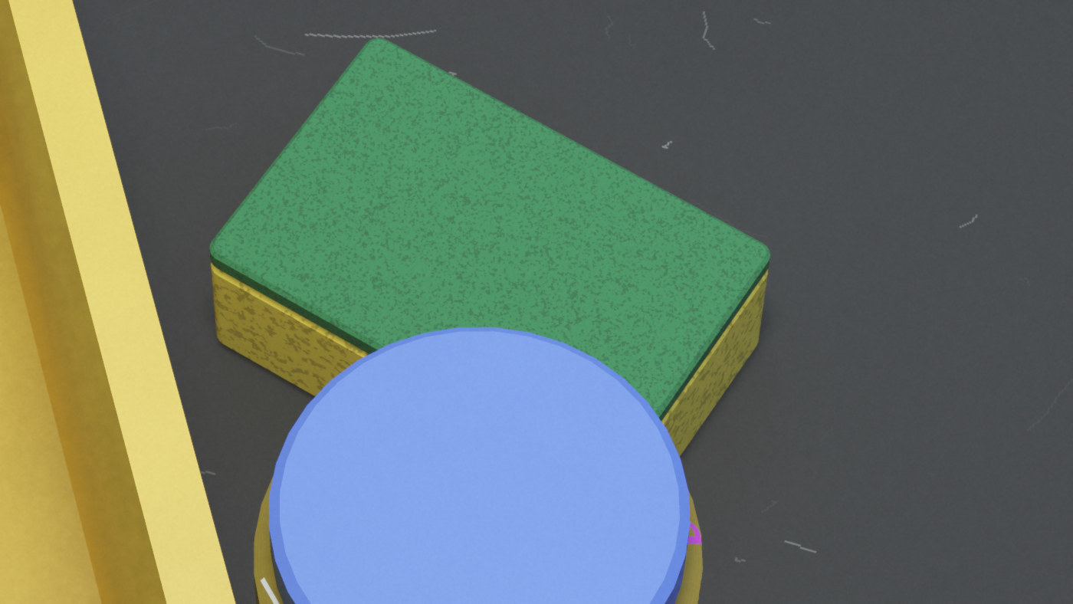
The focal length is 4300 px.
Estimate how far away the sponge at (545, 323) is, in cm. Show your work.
True span ≈ 11.3 cm
Edges: (266, 172), (710, 412)
Span in pixels = √((710 - 266)² + (412 - 172)²) = 505 px
Distance from the camera = focal length · true span / span in pixels = 4300 · 11.3 / 505 = 96.2 cm
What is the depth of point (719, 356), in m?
0.949
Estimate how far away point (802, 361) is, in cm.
97.9
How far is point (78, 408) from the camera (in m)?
0.844
